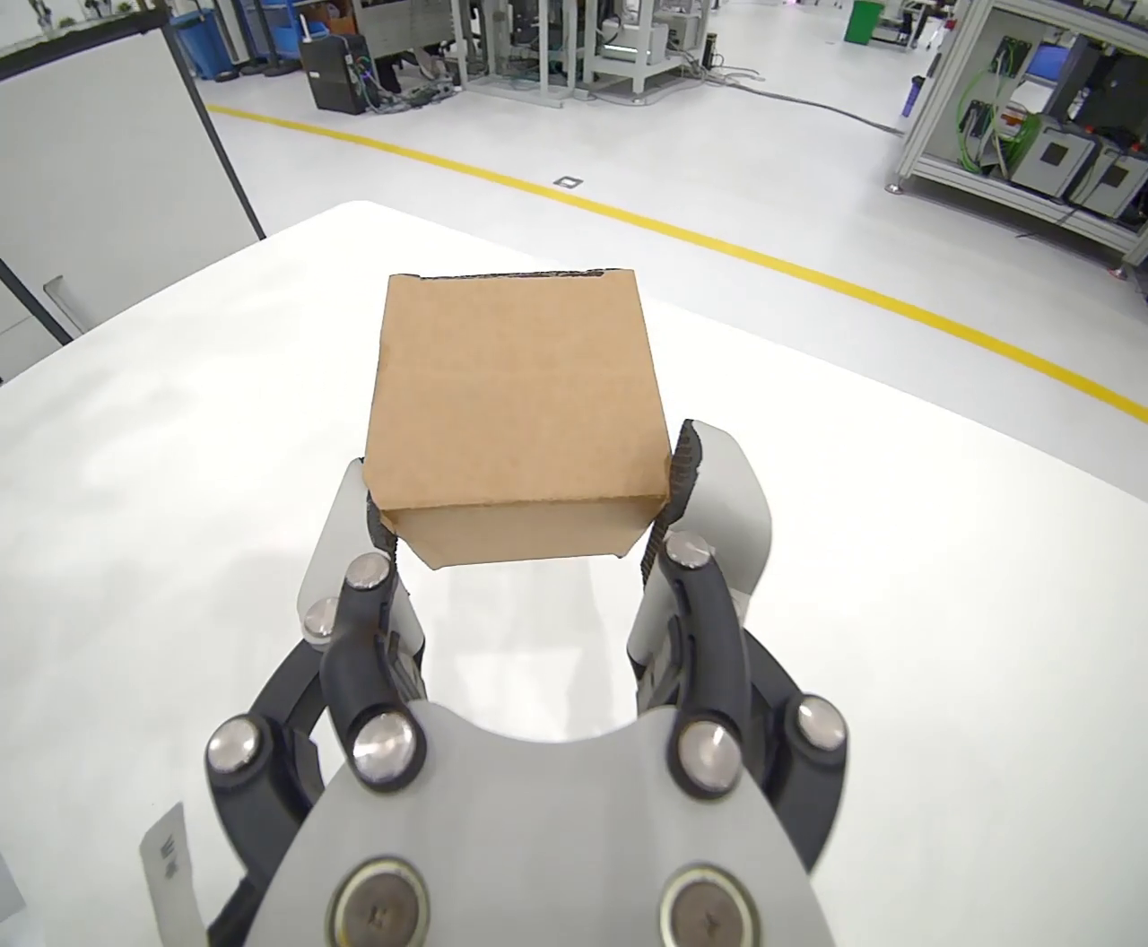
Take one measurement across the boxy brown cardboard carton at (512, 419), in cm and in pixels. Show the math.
True size ≈ 8.3 cm
Edges: (368, 422), (663, 416)
Size in pixels = √((663 - 368)² + (422 - 416)²) = 295 px
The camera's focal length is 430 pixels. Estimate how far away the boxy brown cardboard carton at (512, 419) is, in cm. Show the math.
Depth = focal length · true size / size in pixels = 430 · 8.3 / 295 = 12.1 cm
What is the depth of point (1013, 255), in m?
1.791
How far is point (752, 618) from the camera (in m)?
0.255
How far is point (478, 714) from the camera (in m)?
0.230
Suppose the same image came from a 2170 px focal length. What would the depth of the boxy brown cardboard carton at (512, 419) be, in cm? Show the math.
Depth = focal length · true size / size in pixels = 2170 · 8.3 / 295 = 61.1 cm
